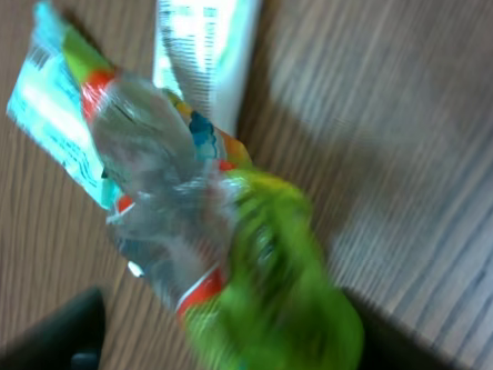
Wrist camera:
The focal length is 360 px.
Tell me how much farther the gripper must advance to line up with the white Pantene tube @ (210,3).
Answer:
0.117 meters
